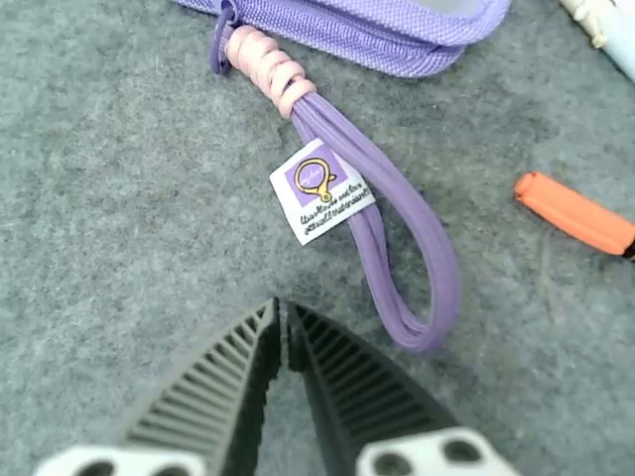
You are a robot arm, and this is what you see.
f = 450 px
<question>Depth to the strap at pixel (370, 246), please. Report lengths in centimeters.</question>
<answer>About 15.2 cm</answer>
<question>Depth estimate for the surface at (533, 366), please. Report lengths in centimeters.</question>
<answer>About 14.9 cm</answer>
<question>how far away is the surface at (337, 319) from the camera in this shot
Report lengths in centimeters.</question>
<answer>About 15.0 cm</answer>
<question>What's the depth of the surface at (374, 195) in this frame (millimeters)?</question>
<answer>About 162 mm</answer>
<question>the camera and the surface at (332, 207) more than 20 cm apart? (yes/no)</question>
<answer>No</answer>
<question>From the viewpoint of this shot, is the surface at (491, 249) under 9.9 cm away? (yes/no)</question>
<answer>No</answer>
